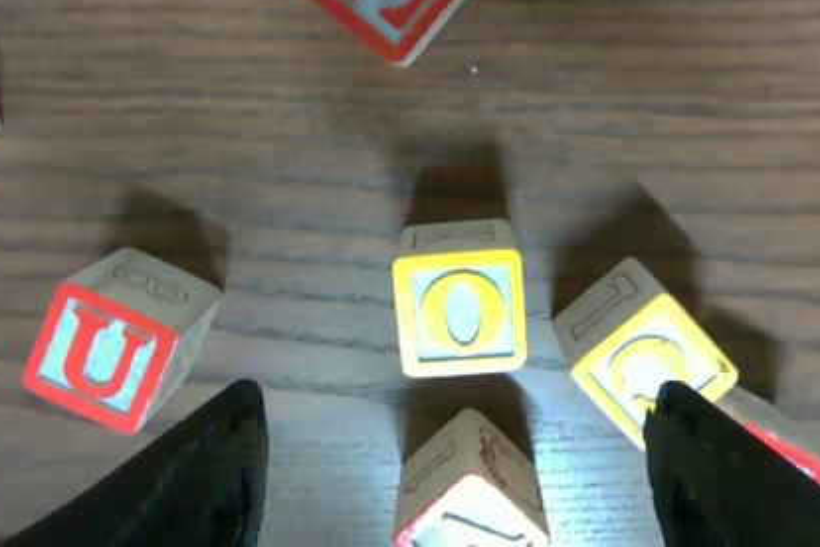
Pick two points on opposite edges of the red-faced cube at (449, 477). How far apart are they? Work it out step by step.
True size: about 3.7 cm
Edges: (401, 477), (535, 477)
Size in the image = 535 - 401 = 134 px
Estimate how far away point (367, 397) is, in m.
0.184
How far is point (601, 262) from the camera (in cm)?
17.7
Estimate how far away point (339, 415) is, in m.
0.185
